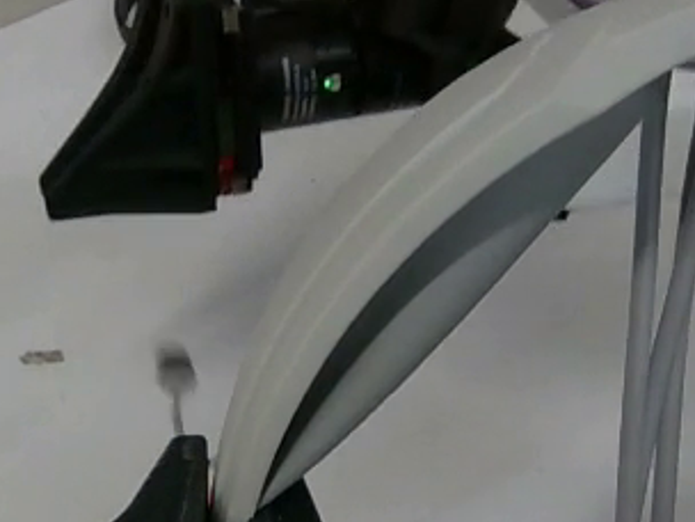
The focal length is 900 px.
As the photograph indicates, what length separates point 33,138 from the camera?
0.738 metres

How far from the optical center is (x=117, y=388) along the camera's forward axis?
62.8 cm

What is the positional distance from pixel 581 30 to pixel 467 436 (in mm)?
551

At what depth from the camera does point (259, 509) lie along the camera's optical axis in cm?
10.7

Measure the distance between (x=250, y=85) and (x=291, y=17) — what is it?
0.121 feet

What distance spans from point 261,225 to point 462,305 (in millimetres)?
602

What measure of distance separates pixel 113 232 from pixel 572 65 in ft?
2.044

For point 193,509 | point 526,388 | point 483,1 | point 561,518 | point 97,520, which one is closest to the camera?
point 193,509

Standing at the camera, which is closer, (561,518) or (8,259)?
(561,518)

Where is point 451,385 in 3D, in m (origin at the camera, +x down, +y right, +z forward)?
(0.092, 0.076, 0.661)

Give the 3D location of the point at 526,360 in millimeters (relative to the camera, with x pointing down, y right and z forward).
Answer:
(75, 133, 680)

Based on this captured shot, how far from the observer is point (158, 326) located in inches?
25.91

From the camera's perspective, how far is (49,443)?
1.966 ft

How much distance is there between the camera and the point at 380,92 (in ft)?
1.439

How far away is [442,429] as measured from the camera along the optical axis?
0.642 metres

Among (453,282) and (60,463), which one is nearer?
(453,282)

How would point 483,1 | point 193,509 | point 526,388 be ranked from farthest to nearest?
point 526,388 > point 483,1 > point 193,509

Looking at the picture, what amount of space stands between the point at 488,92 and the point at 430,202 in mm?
16

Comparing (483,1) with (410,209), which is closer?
(410,209)

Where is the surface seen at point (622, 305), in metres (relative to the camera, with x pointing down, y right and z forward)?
(0.036, 0.213, 0.717)

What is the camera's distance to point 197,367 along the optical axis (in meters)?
0.644

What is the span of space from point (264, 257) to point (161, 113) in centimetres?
30.1

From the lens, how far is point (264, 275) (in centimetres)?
69.2
